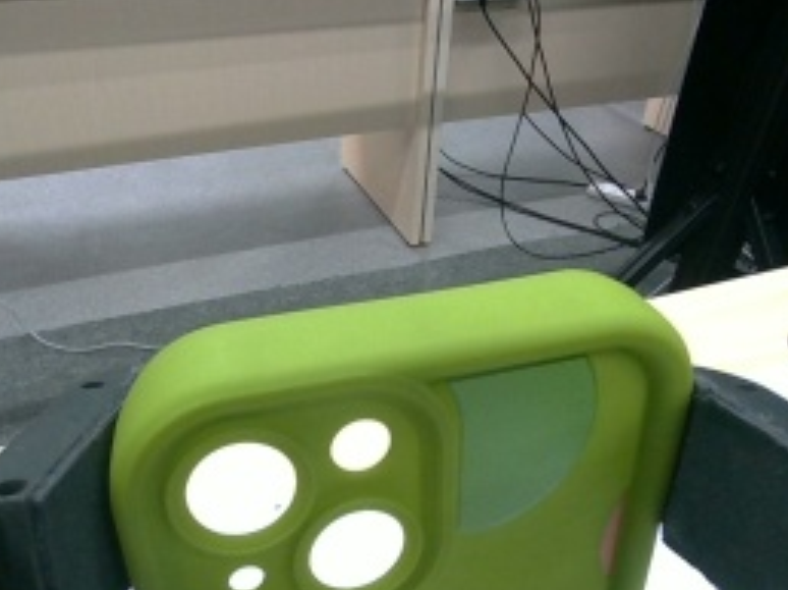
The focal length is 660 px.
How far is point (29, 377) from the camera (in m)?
1.372
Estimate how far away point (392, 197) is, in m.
1.808
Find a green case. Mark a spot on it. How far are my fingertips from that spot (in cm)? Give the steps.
Where the fingertips would meet: at (413, 393), depth ≈ 11.2 cm
Green case: at (392, 460), depth ≈ 8.1 cm
Forward = object depth − fingertip depth = 8.1 − 11.2 = -3.1 cm
Right of the fingertips ≈ -0.5 cm
Down from the fingertips ≈ 0.6 cm
Distance = √(forward² + right² + down²) = √((-3.1)² + (-0.5)² + 0.6²) = 3.2 cm
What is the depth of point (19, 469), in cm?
7.0
